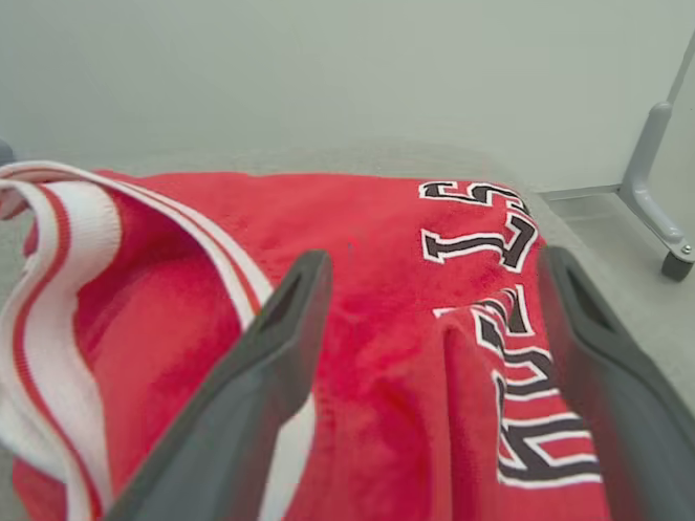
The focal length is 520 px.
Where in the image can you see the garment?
(394,350)

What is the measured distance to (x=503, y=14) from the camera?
2.112ft

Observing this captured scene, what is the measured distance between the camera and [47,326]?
0.535 feet

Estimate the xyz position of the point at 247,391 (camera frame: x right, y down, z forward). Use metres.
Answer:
(-0.014, 0.019, 0.080)

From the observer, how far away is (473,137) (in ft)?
2.492

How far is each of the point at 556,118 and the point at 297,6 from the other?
43.3 centimetres

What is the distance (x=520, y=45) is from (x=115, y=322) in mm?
678

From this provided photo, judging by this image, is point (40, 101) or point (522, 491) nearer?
point (522, 491)

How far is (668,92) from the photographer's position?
0.777 metres

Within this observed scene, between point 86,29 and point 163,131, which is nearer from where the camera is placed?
point 86,29

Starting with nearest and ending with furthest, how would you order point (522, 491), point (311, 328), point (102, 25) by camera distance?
point (311, 328) → point (522, 491) → point (102, 25)

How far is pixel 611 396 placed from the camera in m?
0.070

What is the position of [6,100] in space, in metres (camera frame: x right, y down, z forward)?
(-0.376, -0.178, 0.601)

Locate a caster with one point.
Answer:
(675, 262)

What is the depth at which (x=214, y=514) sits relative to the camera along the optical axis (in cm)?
6.6

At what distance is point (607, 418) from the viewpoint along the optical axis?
0.070 metres

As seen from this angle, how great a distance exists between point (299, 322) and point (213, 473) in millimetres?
29

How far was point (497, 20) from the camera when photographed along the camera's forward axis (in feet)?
2.129
